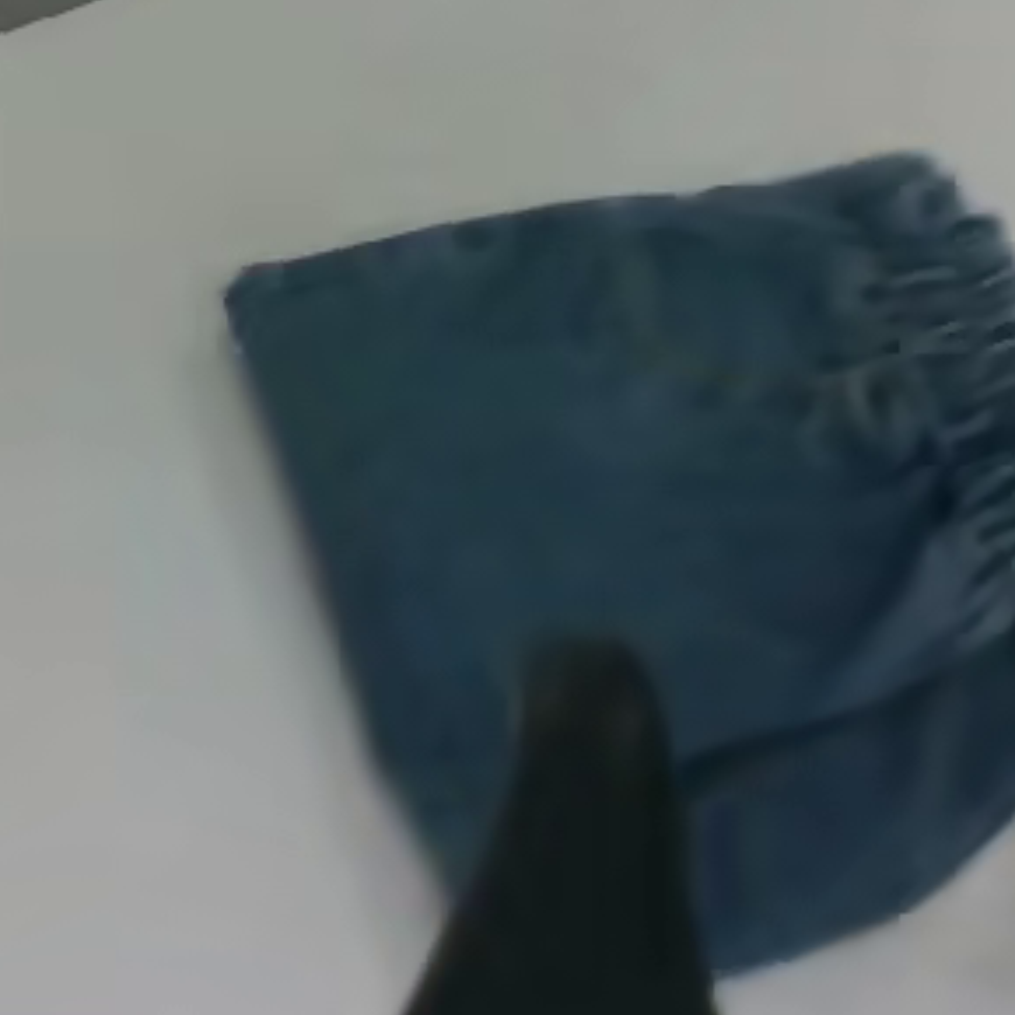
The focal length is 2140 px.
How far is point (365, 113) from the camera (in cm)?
76.5
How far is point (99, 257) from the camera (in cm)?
73.0
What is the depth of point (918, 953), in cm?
62.5
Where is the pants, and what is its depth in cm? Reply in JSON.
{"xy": [687, 474], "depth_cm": 65.4}
